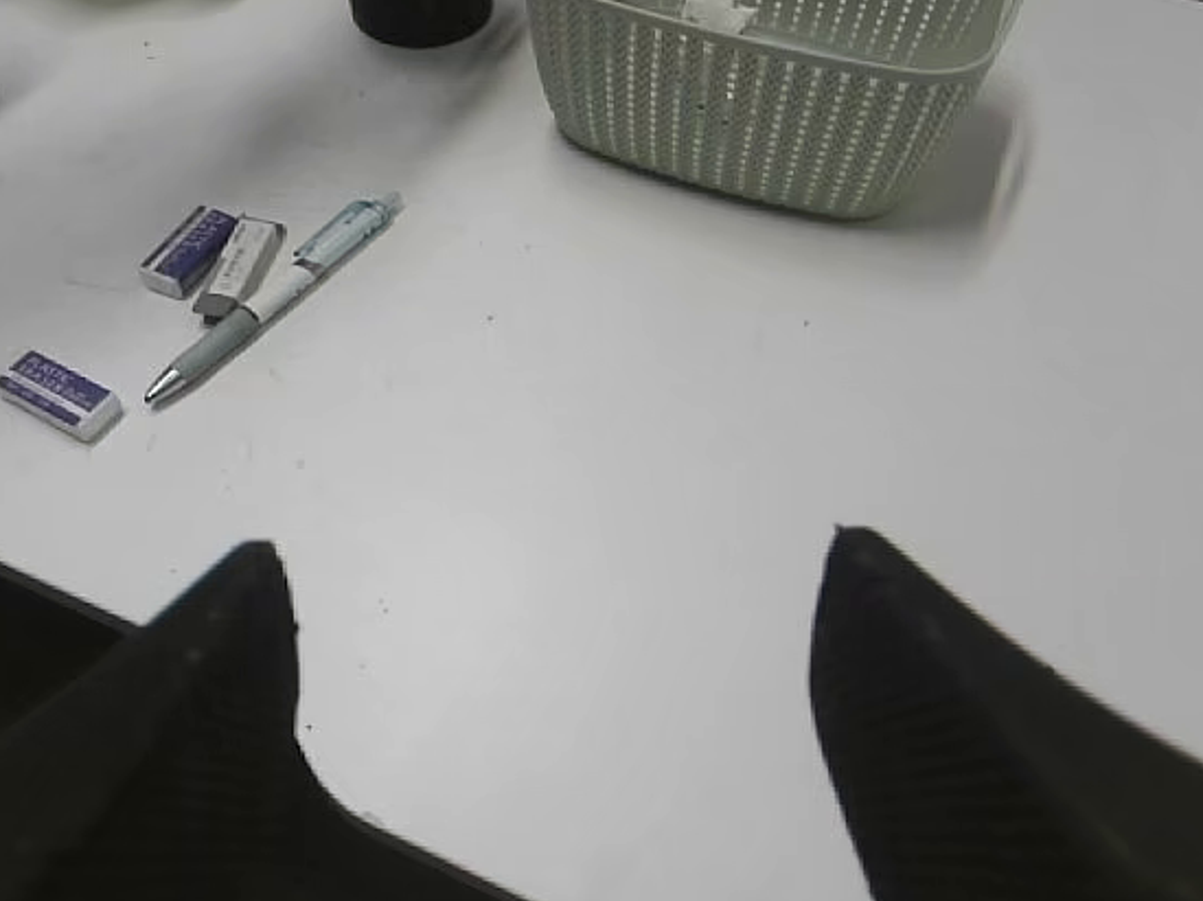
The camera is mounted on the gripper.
Looking at the picture, what's the actual width of one of the erasers?
about 2.2 centimetres
Length of one of the erasers?
about 4.6 centimetres
distance from camera to the grey-blue pen?
about 44.2 centimetres
How far does the camera sit from the erasers?
about 40.5 centimetres
camera to the basket distance pls
about 42.9 centimetres
